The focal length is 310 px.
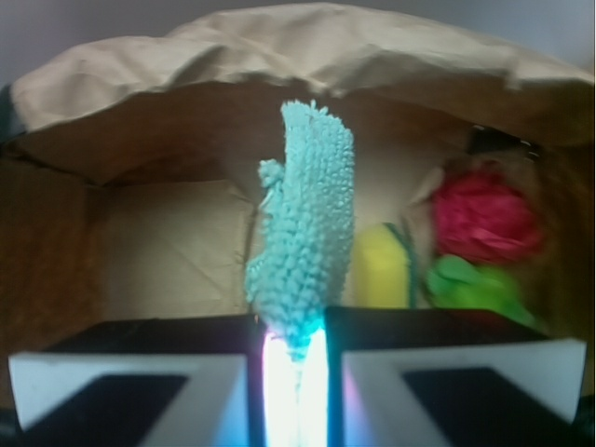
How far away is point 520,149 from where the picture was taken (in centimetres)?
17.4

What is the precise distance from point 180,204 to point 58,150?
7.9 centimetres

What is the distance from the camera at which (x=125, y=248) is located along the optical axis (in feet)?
0.653

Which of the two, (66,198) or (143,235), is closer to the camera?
(66,198)

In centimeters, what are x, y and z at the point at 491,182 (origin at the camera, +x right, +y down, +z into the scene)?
(10.5, -2.3, 15.0)

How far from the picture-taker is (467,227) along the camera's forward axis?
0.495 feet

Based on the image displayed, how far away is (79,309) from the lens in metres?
0.180

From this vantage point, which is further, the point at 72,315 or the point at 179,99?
the point at 72,315

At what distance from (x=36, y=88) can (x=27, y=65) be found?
0.782 ft

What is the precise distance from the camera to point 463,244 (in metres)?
0.152

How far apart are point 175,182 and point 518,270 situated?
0.214 meters

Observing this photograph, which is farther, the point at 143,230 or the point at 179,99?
the point at 143,230

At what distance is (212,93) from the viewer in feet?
0.475

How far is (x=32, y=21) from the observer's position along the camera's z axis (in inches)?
9.69

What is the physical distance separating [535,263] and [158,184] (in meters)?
0.236

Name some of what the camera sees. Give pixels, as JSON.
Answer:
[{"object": "blue cloth", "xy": [306, 224]}]

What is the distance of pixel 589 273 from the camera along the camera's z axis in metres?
0.138

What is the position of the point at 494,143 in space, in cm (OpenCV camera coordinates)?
(12.9, -5.1, 18.1)
